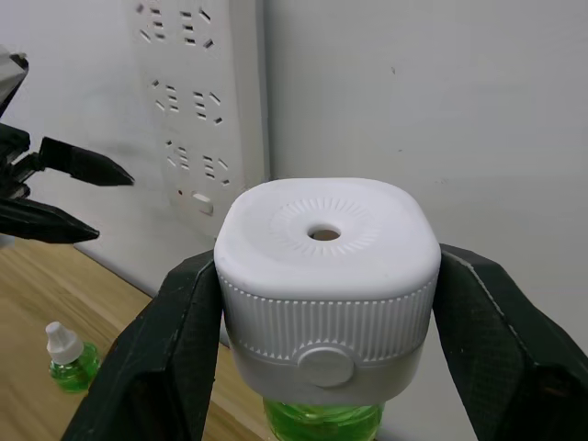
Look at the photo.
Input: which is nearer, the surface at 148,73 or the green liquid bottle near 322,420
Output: The green liquid bottle near 322,420.
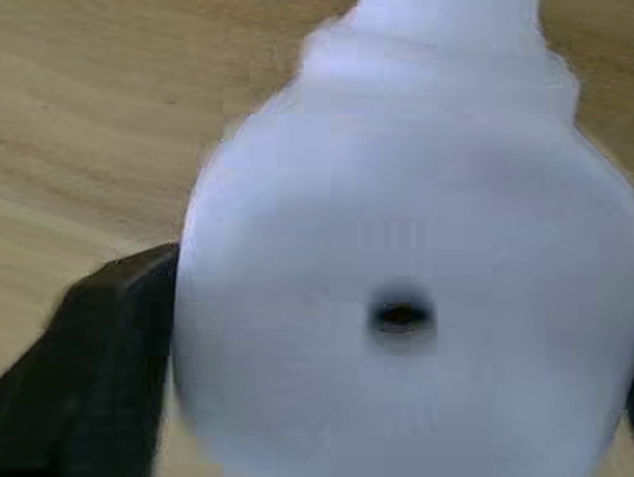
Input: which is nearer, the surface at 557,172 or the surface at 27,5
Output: The surface at 557,172.
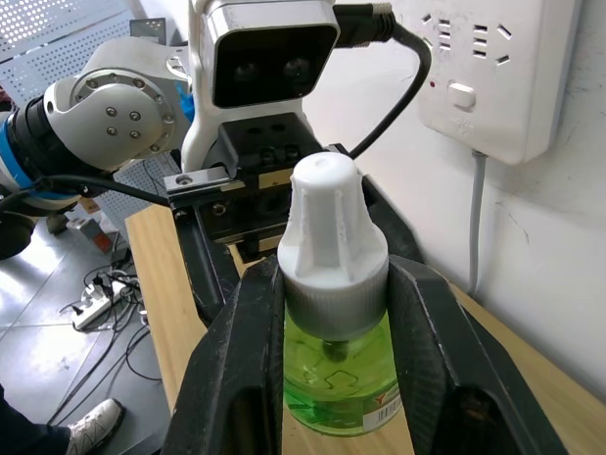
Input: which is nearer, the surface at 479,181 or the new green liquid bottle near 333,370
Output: The new green liquid bottle near 333,370.
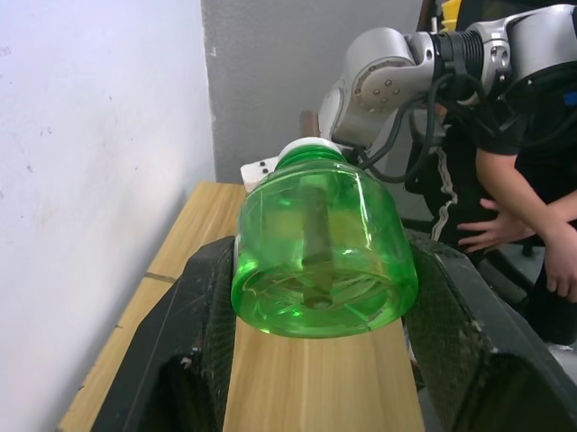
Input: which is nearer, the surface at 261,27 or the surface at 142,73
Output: The surface at 142,73.
